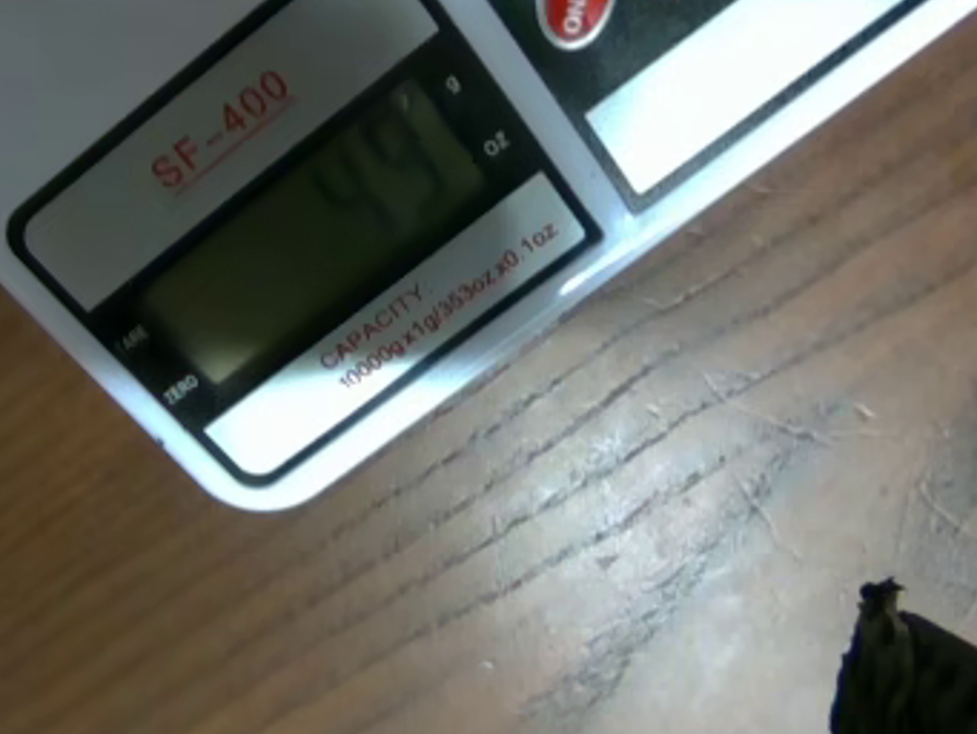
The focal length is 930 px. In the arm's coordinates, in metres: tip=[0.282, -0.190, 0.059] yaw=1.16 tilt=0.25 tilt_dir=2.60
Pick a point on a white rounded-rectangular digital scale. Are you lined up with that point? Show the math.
White rounded-rectangular digital scale: at (305, 107)
Spot straight below the gripper: (391, 444)
Offset right in the image ≈ -0.013 m
Offset up in the image ≈ 0.057 m
Image right, in the arm's axes = (cos(yaw), sin(yaw)) = (cos(1.16), sin(1.16)) = (0.399, 0.917)
Image up, in the arm's axes = (-sin(yaw), cos(yaw)) = (-0.917, 0.399)
Move = offset right × image right + offset up × image up = -0.013 × (0.399, 0.917) + 0.057 × (-0.917, 0.399) = (-0.057, 0.011) m
New position = tip + move = (0.282, -0.190) + (-0.057, 0.011) = (0.225, -0.179) m
Length of the move = √((-0.057)² + 0.011²) = 0.058 m
Lined up (within 0.02 m)? 0.058 ≥ 0.02, so no
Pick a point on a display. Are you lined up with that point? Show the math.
Display: at (356, 210)
Spot straight below the gripper: (391, 444)
Offset right in the image ≈ -0.005 m
Offset up in the image ≈ 0.042 m
Image right, in the arm's axes = (cos(yaw), sin(yaw)) = (cos(1.16), sin(1.16)) = (0.399, 0.917)
Image up, in the arm's axes = (-sin(yaw), cos(yaw)) = (-0.917, 0.399)
Move = offset right × image right + offset up × image up = -0.005 × (0.399, 0.917) + 0.042 × (-0.917, 0.399) = (-0.041, 0.012) m
New position = tip + move = (0.282, -0.190) + (-0.041, 0.012) = (0.241, -0.178) m
Length of the move = √((-0.041)² + 0.012²) = 0.043 m
Lined up (within 0.02 m)? 0.043 ≥ 0.02, so no
